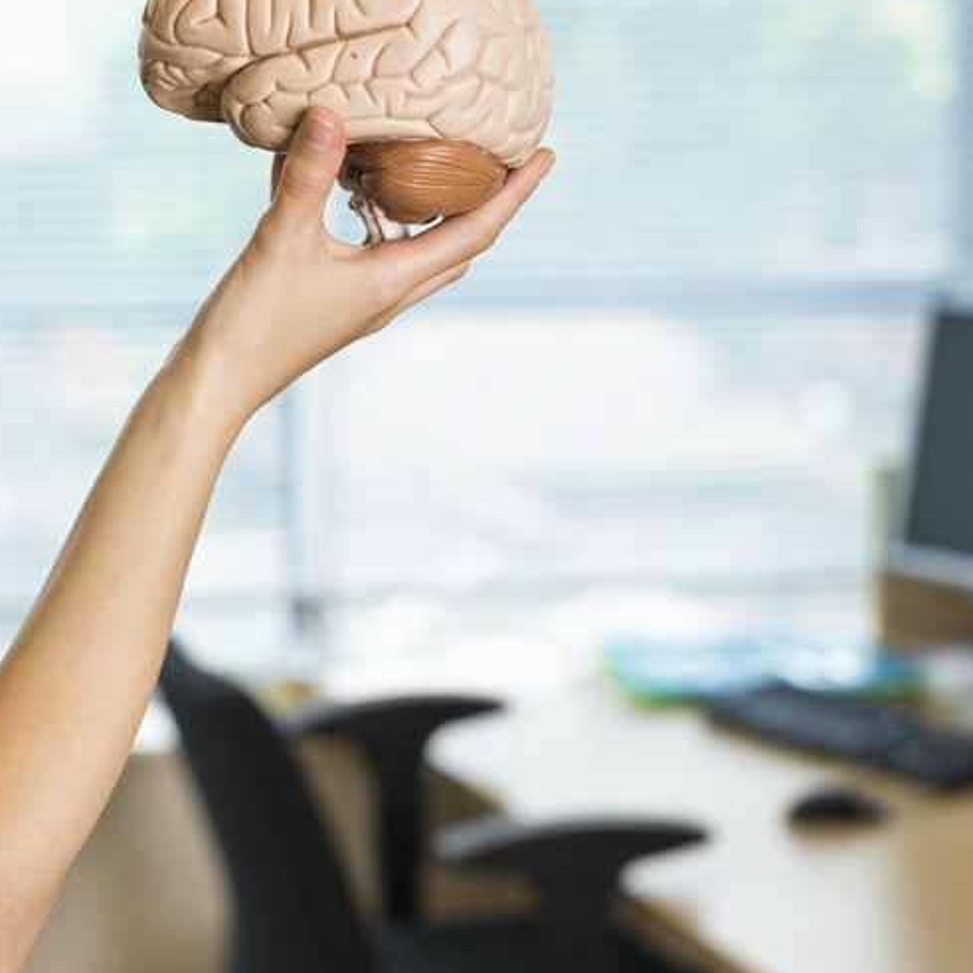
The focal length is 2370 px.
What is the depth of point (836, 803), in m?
2.605
